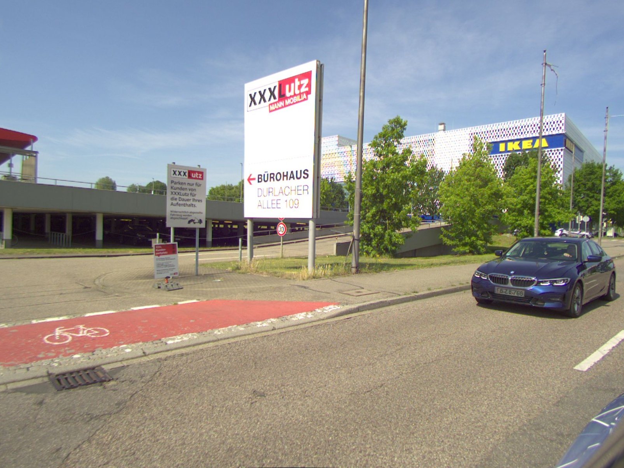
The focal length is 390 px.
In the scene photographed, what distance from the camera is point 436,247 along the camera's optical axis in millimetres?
30789

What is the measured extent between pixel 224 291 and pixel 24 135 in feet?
119

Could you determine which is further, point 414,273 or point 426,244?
point 426,244

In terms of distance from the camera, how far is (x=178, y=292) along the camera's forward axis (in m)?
8.75

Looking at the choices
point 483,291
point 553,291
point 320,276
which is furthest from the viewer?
point 320,276

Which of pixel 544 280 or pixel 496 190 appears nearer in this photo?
pixel 544 280

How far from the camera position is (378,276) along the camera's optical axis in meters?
11.3

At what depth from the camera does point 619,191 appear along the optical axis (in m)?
79.8

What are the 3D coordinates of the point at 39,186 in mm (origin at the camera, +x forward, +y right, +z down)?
(19927, -14523, -2419)

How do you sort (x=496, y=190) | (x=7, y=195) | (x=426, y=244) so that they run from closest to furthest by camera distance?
(x=7, y=195), (x=496, y=190), (x=426, y=244)

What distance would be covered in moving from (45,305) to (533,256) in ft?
35.4

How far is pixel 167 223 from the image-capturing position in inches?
411

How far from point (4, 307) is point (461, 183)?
2822 cm

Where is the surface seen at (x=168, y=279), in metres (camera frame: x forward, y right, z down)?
(10.70, -4.03, 1.23)

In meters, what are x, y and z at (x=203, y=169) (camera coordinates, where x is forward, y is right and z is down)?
(11.31, -3.22, -1.84)

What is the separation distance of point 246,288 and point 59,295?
410 cm

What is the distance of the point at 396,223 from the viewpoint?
63.7 ft

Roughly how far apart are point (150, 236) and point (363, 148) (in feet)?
68.9

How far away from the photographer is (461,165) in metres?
28.8

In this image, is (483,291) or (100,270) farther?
(100,270)

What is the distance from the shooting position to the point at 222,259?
1814 centimetres

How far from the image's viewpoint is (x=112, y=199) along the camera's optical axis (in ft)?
74.3

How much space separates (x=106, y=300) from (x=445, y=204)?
916 inches
